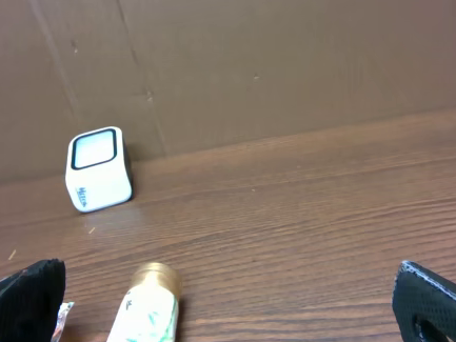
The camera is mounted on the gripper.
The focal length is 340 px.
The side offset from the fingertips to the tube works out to six centimetres to the left.
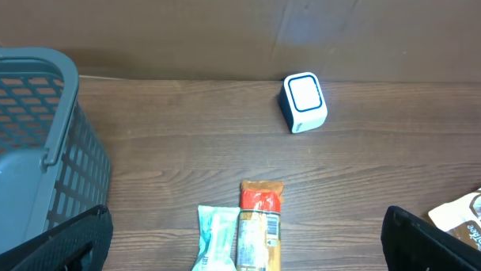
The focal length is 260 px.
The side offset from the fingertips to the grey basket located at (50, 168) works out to twenty-three centimetres to the left.
